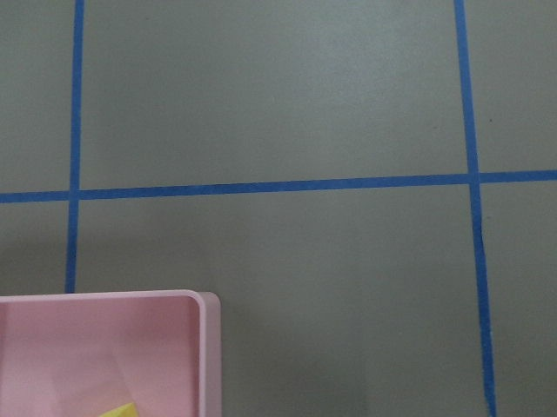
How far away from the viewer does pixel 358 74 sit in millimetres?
408

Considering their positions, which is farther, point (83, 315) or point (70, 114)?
point (70, 114)

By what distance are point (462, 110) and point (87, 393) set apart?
45.4cm

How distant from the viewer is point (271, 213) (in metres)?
0.395

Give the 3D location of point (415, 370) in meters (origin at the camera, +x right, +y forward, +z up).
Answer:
(0.126, 0.370, -0.151)

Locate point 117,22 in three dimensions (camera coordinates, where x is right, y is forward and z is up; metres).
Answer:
(-0.173, 0.429, 0.198)

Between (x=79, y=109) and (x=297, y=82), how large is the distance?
0.228 meters

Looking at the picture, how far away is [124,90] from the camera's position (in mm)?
418

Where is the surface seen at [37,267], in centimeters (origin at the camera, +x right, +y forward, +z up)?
(-24.0, 39.8, -6.0)

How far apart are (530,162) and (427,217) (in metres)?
0.114

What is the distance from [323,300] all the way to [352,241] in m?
0.063

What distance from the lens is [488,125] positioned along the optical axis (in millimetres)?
395

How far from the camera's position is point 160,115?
412mm

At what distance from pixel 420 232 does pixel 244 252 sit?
0.171 meters

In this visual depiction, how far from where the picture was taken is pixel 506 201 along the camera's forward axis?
0.385 m

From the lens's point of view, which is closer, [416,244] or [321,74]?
[416,244]

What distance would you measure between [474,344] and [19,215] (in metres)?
0.461

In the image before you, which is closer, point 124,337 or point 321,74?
point 124,337

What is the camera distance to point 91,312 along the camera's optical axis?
1.271 feet

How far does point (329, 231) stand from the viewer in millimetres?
390

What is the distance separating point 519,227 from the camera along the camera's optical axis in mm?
381
